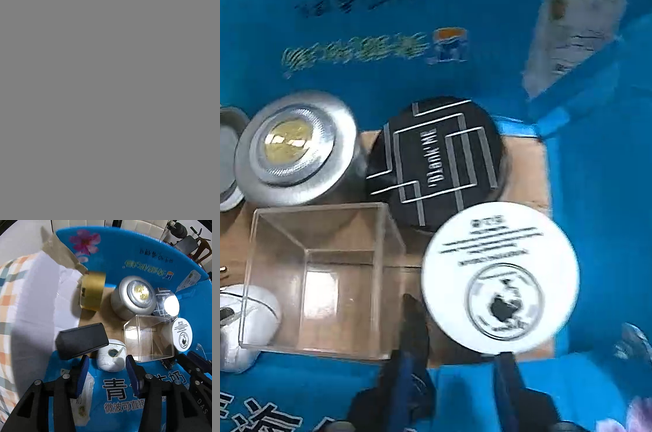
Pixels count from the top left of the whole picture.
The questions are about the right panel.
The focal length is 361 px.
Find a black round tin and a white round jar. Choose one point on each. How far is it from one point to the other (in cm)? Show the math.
Black round tin: pixel (436, 164), depth ≈ 17.3 cm
White round jar: pixel (501, 275), depth ≈ 15.0 cm
Gap across the image ≈ 6.1 cm
Depth gap = 17.3 - 15.0 = 2.3 cm
Distance = sqrt(gap across the image^2 + depth gap^2) = sqrt(6.1^2 + 2.3^2) = 6.5 cm
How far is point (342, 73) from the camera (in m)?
0.176
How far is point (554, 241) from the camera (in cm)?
15.0
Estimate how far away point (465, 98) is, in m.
0.175
